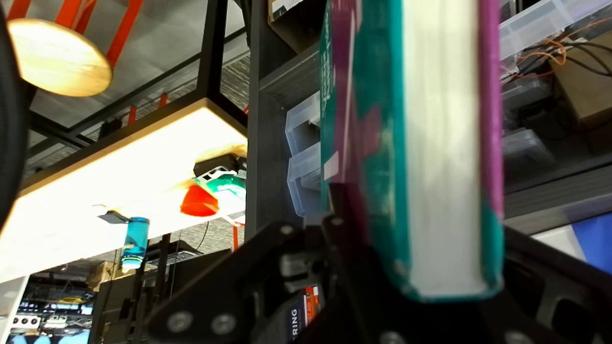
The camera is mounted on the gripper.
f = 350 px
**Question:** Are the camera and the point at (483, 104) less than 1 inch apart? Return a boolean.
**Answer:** False

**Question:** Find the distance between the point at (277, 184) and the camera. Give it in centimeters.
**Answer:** Approximately 66.2 centimeters.

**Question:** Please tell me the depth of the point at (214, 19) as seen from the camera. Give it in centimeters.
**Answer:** Approximately 113.5 centimeters.

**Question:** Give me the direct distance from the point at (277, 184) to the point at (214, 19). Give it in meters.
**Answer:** Approximately 0.742 meters.

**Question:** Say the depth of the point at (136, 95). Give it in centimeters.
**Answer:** Approximately 200.0 centimeters.

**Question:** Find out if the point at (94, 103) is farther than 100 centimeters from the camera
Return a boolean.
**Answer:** True

